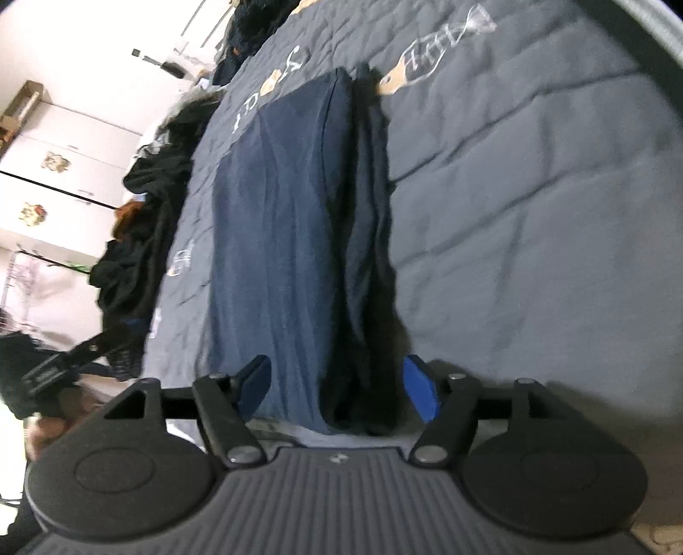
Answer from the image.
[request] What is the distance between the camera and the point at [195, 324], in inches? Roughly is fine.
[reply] 16 inches or so.
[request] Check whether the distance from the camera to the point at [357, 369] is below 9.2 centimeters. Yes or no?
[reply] no
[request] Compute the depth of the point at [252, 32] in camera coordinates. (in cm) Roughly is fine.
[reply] Depth: 66 centimeters.
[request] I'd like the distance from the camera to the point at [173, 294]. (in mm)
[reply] 561 millimeters, roughly.
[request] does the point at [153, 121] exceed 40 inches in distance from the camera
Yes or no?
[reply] yes
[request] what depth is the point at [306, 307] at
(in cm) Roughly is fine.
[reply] Depth: 19 centimeters.
